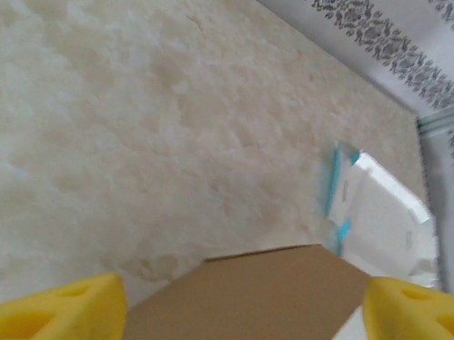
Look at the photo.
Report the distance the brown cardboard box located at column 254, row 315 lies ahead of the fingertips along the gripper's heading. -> about 8.2 cm
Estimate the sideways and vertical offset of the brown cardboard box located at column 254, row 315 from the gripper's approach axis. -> 0.6 cm right; 10.3 cm down
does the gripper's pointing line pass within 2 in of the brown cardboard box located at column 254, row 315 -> no
